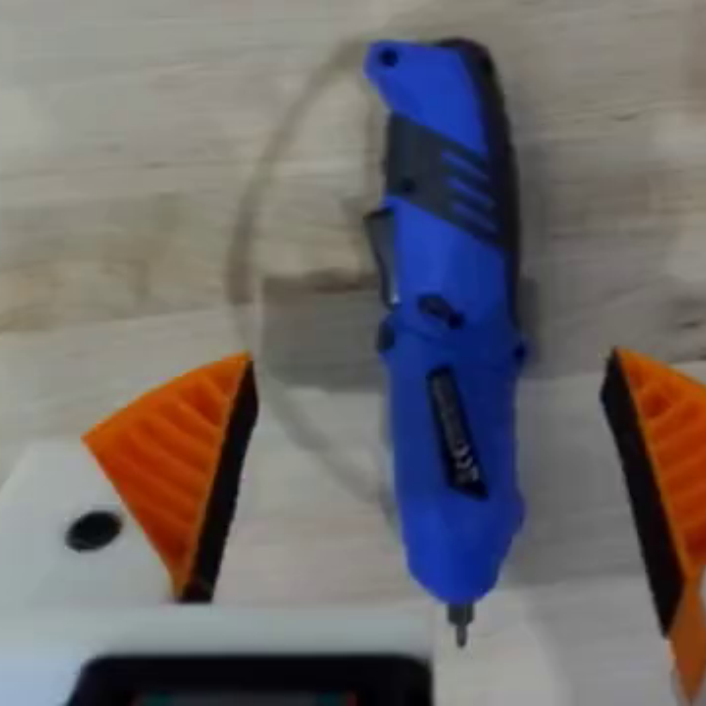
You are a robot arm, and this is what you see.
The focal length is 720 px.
The depth at the blue screwdriver is 24.3 cm.
A gripper closing on the blue screwdriver needs an opening of about 5.2 cm.
Judging from the image, the blue screwdriver is about 23.1 cm long.
